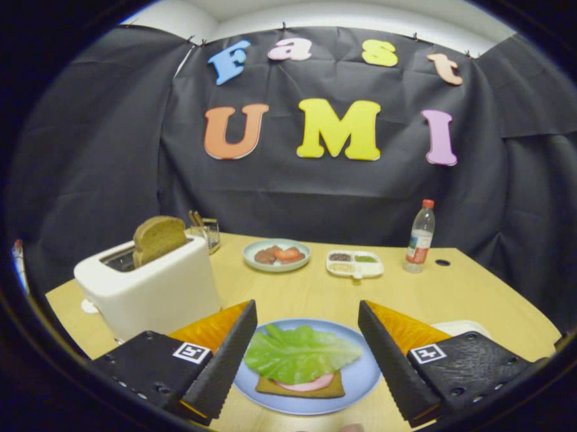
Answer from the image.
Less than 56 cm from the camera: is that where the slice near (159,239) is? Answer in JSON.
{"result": true}
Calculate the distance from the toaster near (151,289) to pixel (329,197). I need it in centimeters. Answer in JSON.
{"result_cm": 79.6}
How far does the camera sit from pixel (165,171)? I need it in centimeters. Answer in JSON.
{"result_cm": 94.6}
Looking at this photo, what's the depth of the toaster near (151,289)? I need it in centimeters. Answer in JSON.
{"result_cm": 18.5}
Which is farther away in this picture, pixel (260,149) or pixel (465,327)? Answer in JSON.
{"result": "pixel (260,149)"}
